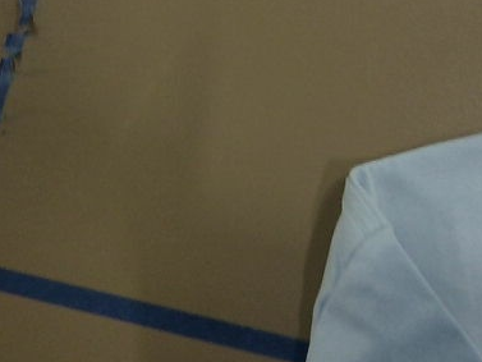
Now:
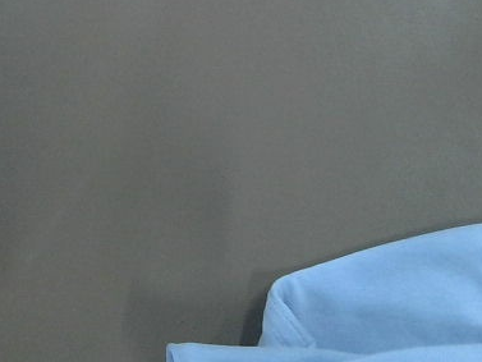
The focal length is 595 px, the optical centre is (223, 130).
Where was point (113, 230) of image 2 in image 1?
[199, 109]
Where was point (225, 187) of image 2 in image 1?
[303, 76]
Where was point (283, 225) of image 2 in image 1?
[356, 114]
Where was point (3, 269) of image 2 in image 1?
[102, 137]
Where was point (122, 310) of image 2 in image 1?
[205, 179]
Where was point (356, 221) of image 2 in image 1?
[426, 115]
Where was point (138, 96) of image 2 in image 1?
out of view
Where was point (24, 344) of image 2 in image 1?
[120, 201]
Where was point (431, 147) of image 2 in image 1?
out of view
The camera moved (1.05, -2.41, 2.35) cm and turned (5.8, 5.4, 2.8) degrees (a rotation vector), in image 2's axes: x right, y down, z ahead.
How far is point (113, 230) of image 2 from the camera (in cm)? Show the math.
In image 1: (199, 109)
Lens distortion: small
With the camera's turn undone = (199, 109) rotated by (-5.8, -5.4, -2.8) degrees = (143, 172)
Disparity in y = 172 − 230 = -58 px
Pixels from centre = 172 − 130 = 42 px
Depth = (focal length × move down − pixels from centre × move ahead) ÷ disparity = (595 × (-2.41) − 42 × 2.35) ÷ (-58) = (-1433.95 − 98.7) ÷ (-58) = -1532.65 ÷ (-58) = 26.4 cm
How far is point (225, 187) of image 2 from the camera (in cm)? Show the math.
In image 1: (303, 76)
Lens distortion: small
With the camera's turn undone = (303, 76) rotated by (-5.8, -5.4, -2.8) degrees = (245, 134)
Disparity in y = 134 − 187 = -53 px
Pixels from centre = 134 − 130 = 4 px
Depth = (focal length × move down − pixels from centre × move ahead) ÷ disparity = (595 × (-2.41) − 4 × 2.35) ÷ (-53) = (-1433.95 − 9.4) ÷ (-53) = -1443.35 ÷ (-53) = 27.2 cm
